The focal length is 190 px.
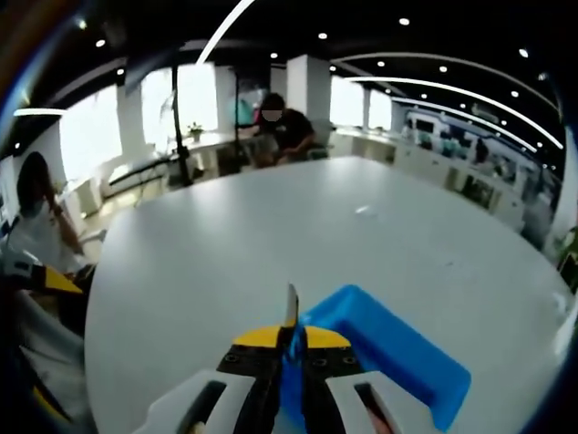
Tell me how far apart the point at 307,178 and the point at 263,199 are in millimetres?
211

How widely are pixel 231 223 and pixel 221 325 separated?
22.6 cm

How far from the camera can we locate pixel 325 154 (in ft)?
6.780

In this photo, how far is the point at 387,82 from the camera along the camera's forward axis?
365.3 centimetres

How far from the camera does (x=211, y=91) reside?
10.228 ft

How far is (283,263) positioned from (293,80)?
3.968m

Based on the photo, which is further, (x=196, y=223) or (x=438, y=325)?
(x=196, y=223)

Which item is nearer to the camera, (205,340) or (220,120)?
(205,340)

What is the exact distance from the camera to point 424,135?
3.464 meters

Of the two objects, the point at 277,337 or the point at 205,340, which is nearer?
the point at 277,337

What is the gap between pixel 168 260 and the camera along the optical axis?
0.276 m

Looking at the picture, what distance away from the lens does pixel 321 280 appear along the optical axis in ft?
0.821

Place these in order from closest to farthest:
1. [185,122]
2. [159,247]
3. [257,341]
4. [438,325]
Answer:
[257,341], [438,325], [159,247], [185,122]

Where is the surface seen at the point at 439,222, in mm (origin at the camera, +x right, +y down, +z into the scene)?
(392, 8, 391)

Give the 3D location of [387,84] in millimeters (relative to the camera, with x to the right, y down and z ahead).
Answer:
(2554, -3554, 3702)

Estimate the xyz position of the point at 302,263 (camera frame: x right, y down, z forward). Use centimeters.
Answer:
(2.0, 6.8, 28.1)

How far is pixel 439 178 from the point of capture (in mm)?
1709

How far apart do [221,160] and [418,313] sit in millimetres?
2681

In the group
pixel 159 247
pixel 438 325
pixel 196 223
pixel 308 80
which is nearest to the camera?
pixel 438 325

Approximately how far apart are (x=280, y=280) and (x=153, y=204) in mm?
480

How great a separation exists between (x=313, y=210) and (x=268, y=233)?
131mm

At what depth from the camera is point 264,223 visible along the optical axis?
37.8cm

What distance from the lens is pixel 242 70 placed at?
131.5 cm
